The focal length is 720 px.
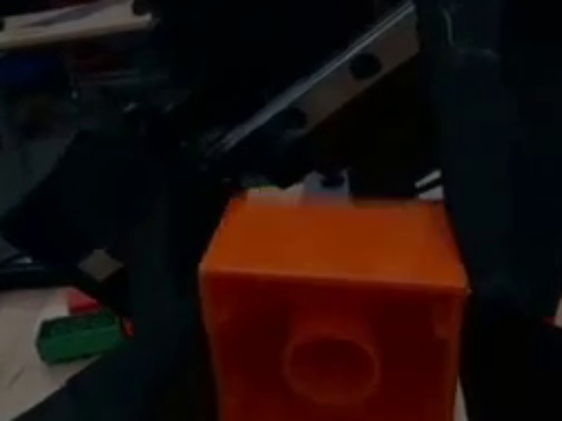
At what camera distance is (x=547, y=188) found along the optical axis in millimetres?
98

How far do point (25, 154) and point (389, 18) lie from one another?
3.561 m

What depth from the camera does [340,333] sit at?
84mm

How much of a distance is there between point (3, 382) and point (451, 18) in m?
0.524

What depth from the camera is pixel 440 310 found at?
0.275 ft

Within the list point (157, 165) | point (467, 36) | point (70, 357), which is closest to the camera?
point (467, 36)

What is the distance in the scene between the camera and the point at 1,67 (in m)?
3.363

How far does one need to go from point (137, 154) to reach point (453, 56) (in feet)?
0.252

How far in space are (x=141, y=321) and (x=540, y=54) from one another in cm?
8.1

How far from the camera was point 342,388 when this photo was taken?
88 mm

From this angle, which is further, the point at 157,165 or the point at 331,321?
the point at 157,165

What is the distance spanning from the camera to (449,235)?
9.5 centimetres

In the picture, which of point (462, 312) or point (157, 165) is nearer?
point (462, 312)

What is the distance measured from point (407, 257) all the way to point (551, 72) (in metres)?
0.045

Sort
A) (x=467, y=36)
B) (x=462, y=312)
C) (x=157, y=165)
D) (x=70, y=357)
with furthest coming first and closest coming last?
(x=70, y=357), (x=157, y=165), (x=467, y=36), (x=462, y=312)

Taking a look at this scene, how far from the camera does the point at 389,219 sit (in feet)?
0.322

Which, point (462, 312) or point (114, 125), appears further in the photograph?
point (114, 125)

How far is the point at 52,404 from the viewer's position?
0.071 meters

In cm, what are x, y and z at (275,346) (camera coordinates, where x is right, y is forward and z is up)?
(-0.1, 9.0, -1.7)

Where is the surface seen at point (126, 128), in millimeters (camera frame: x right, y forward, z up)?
(-35, 162, 19)

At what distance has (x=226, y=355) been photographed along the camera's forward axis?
0.092m

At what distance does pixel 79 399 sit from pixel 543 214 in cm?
6.2

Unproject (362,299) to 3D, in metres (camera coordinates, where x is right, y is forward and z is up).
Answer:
(0.009, 0.084, -0.010)
